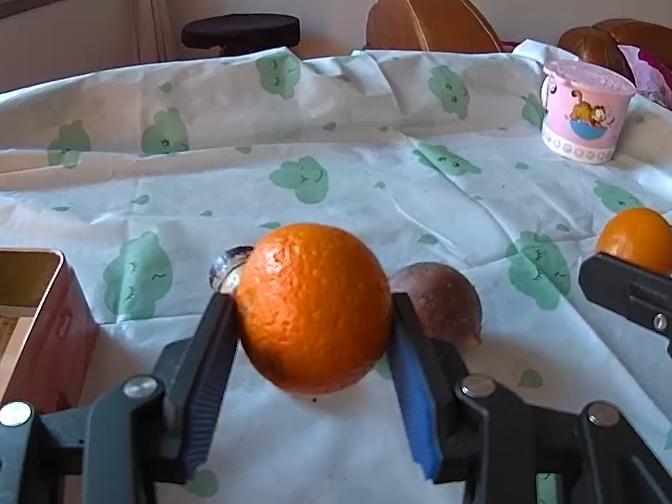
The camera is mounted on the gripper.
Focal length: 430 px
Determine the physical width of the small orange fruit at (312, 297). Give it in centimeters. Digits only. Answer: 3.8
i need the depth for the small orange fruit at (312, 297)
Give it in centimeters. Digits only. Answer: 9.7
